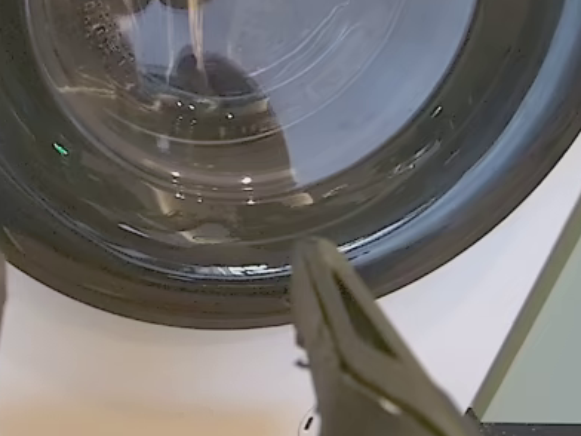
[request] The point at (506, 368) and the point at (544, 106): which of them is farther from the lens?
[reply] the point at (506, 368)
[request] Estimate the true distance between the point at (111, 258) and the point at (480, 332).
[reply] around 357 millimeters
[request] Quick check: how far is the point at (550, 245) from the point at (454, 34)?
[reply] around 234 millimeters
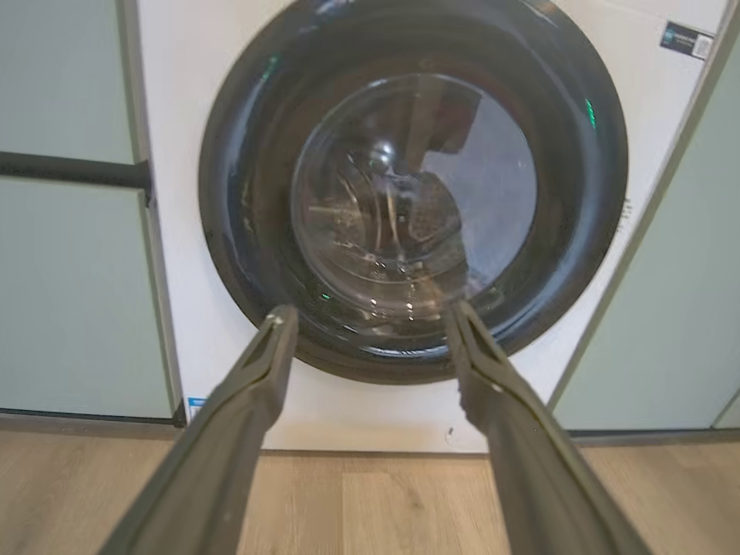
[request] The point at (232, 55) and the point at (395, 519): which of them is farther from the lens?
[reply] the point at (395, 519)
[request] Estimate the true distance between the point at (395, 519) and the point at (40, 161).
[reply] around 688 millimeters
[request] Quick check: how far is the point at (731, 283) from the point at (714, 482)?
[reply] around 472 millimeters
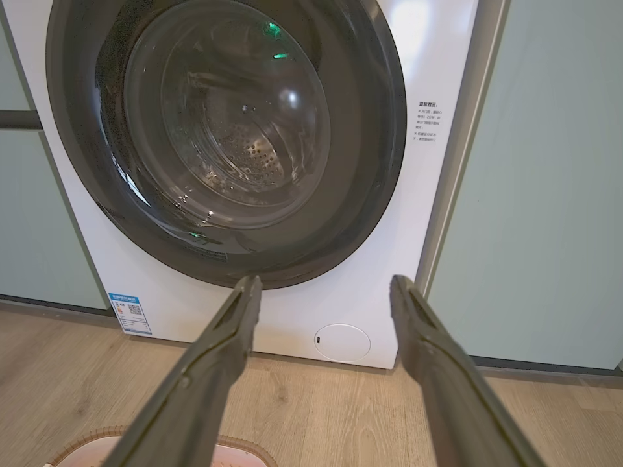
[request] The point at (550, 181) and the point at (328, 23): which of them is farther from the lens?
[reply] the point at (550, 181)
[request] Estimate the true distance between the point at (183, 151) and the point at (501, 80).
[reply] around 461 millimeters
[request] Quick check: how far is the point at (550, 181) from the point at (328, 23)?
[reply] around 378 millimeters
